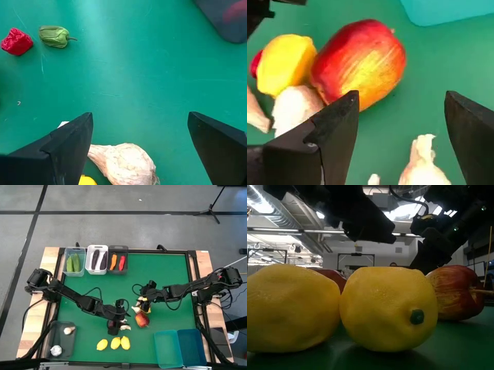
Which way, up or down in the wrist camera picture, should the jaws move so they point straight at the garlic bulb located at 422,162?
down
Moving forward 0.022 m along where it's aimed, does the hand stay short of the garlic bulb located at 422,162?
yes
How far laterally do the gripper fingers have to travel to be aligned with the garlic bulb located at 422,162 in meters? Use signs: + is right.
0.019
